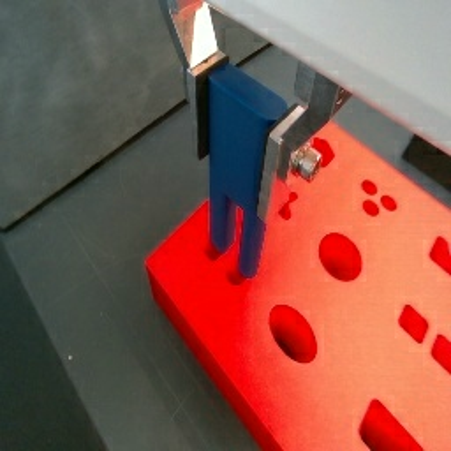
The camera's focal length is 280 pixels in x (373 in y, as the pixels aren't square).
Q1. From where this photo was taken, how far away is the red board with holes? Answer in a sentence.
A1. I'd say 196 mm.

